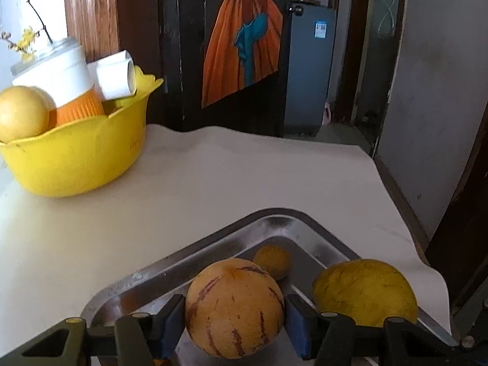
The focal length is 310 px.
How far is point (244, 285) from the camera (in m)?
0.132
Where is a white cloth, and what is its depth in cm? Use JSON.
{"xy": [36, 259], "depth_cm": 23.5}
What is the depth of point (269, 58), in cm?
100.3
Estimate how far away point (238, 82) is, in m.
0.856
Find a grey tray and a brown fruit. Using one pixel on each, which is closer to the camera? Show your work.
Grey tray: pixel (145, 290), depth ≈ 21.1 cm
Brown fruit: pixel (234, 303), depth ≈ 12.7 cm
Compare the depths: 12.7 < 21.1
Closer to the camera: brown fruit
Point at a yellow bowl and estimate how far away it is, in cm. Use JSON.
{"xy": [82, 155], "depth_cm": 25.6}
